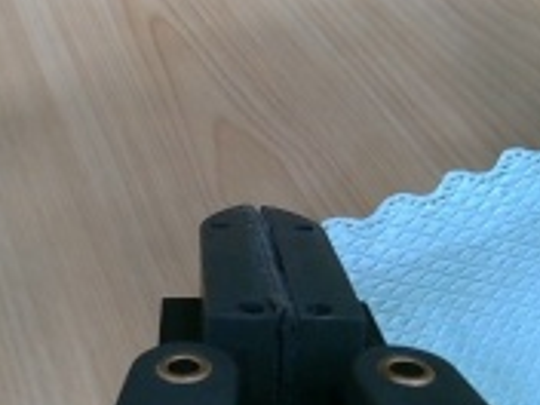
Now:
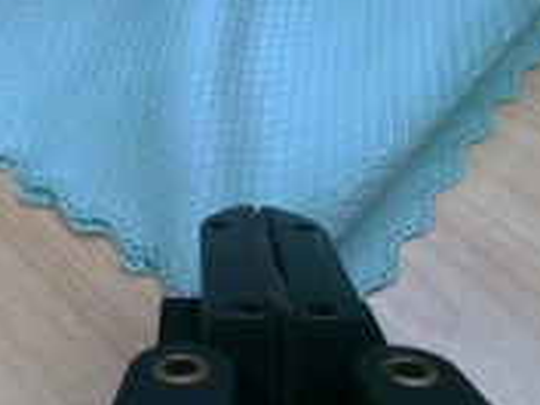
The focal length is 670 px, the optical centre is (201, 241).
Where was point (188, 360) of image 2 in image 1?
on the gripper
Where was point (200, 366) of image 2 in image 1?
on the gripper
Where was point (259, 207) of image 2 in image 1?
moved
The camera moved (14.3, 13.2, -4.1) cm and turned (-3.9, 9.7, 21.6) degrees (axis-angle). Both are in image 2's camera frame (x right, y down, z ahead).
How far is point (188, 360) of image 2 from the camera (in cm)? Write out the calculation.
In image 1: it moves with the camera, so can't triangulate
Depth by eye ~ 7.2 cm
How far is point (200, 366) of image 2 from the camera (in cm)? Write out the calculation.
In image 1: it moves with the camera, so can't triangulate
Depth by eye ~ 7.1 cm
